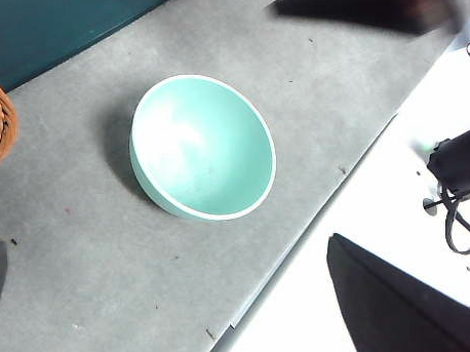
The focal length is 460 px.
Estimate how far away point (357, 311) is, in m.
0.10
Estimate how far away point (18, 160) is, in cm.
35.1
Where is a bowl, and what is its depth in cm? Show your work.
Location: (202, 148)
Edge pixels: (129, 147), (273, 147)
Apparent size = 273 - 129 = 144 px
Physical size ≈ 11.9 cm
Depth = focal length × physical size / apparent size = 460 × 11.9 / 144 = 38.0 cm
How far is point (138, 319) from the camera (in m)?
0.34
